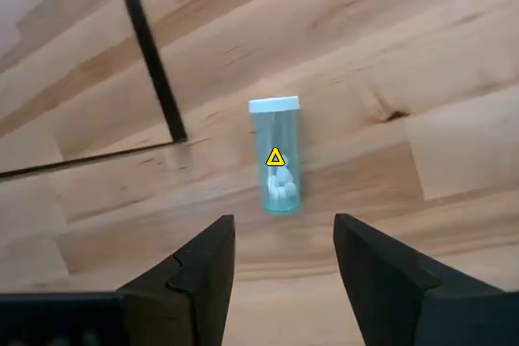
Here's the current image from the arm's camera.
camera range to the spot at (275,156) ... 7.1 inches.
